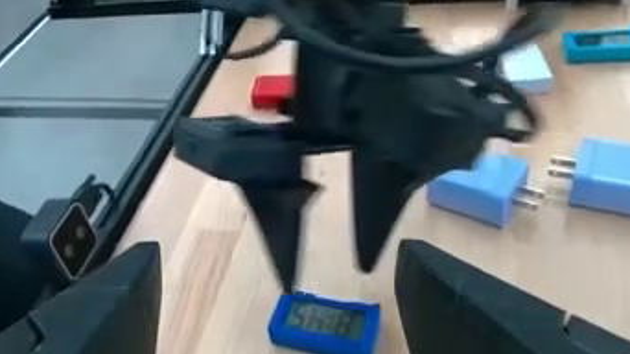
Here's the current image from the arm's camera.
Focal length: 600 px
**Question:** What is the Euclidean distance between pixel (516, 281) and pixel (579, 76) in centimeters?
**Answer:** 24.5

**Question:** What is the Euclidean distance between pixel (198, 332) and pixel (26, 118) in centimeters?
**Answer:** 209.0

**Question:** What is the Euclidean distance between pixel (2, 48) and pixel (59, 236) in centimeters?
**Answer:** 273.3

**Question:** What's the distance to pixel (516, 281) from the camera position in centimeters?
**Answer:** 39.4

